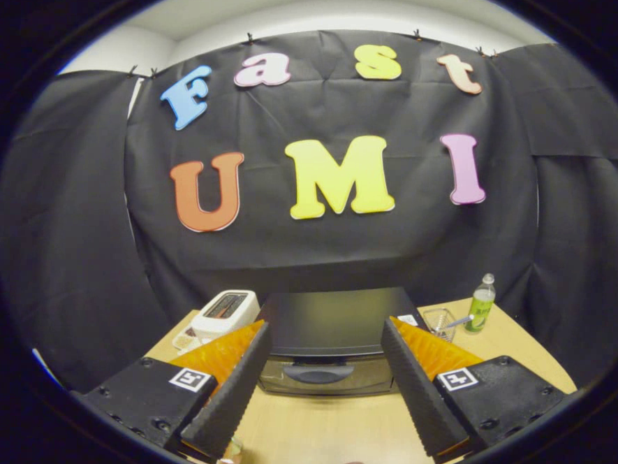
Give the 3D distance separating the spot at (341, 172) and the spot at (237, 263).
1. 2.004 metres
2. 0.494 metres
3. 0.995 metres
2.
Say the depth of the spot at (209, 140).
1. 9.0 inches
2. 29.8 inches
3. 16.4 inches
2.
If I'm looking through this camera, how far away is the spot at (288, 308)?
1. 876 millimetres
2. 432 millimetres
2.
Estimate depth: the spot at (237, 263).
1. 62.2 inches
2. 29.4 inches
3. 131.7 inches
2.
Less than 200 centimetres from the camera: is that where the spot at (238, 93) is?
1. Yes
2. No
1.
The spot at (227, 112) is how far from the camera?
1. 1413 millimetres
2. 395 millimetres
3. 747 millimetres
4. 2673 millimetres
3.
